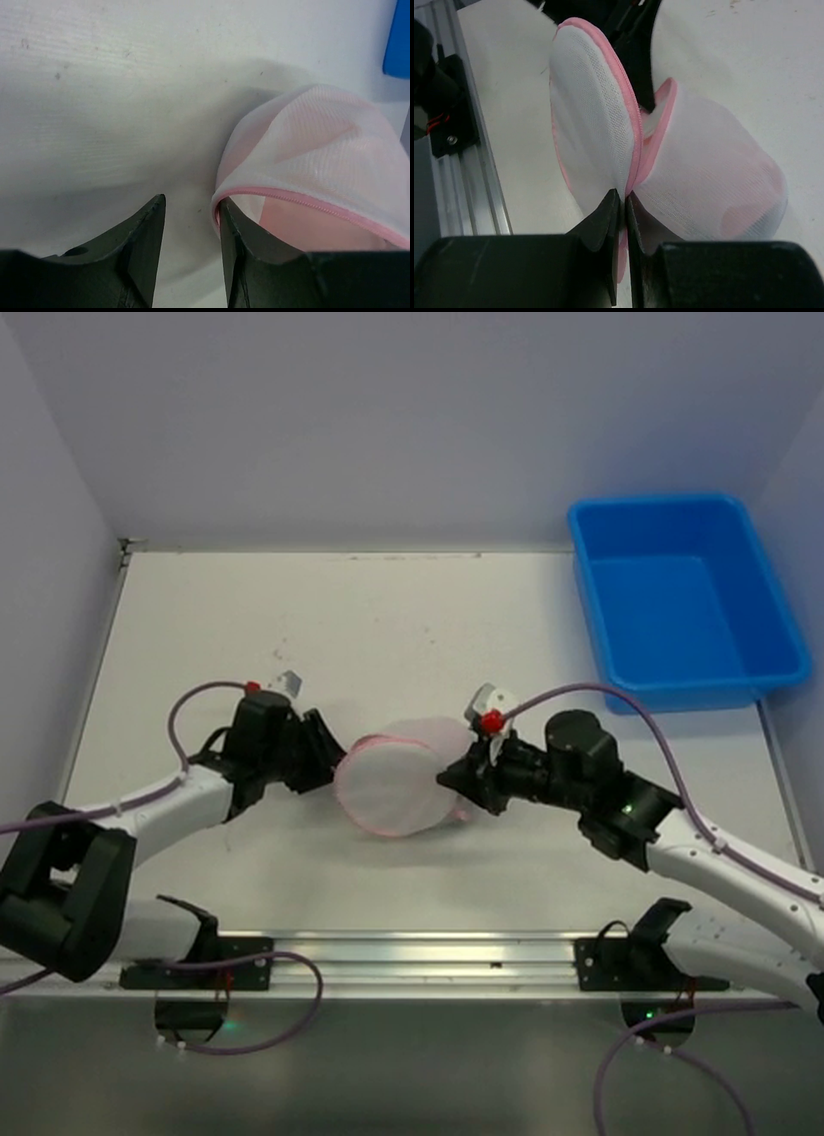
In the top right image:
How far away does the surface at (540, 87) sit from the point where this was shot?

41.1 cm

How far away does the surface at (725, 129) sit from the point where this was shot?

33.4 cm

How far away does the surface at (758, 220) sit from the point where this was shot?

27.1 cm

